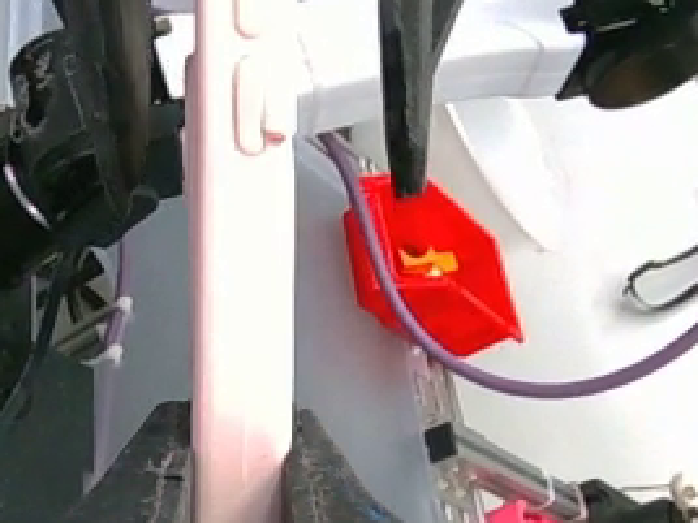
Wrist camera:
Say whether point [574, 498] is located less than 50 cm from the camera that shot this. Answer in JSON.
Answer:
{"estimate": false}
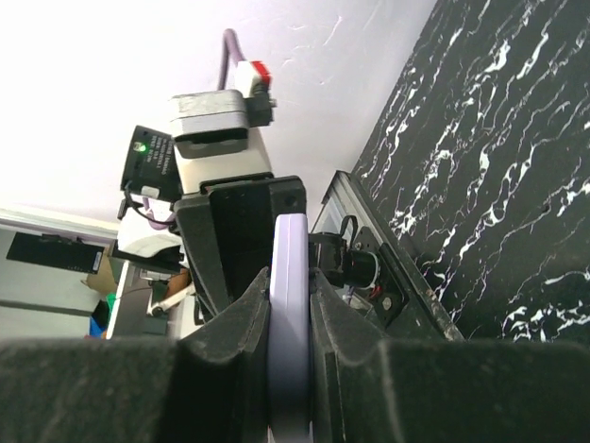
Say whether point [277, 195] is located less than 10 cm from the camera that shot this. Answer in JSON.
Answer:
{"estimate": false}
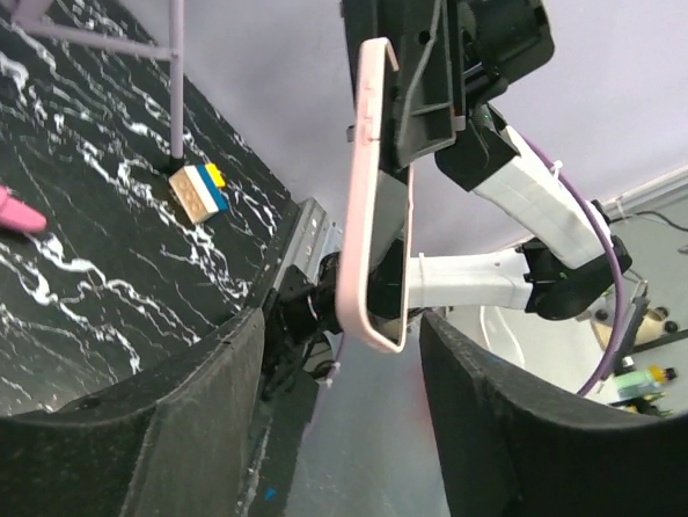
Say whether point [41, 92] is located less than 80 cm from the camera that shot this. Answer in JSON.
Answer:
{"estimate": true}
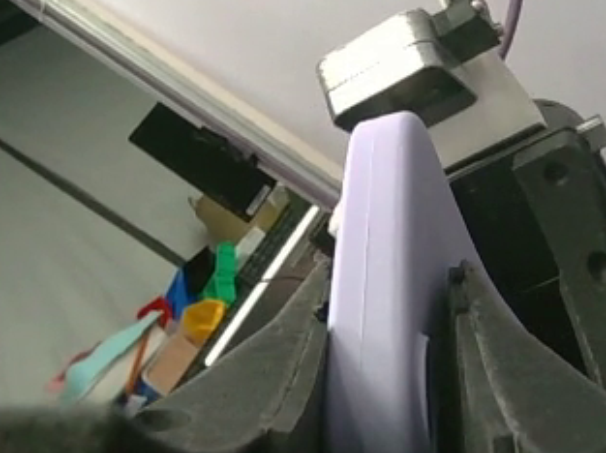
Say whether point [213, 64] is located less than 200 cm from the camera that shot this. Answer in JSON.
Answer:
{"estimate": true}
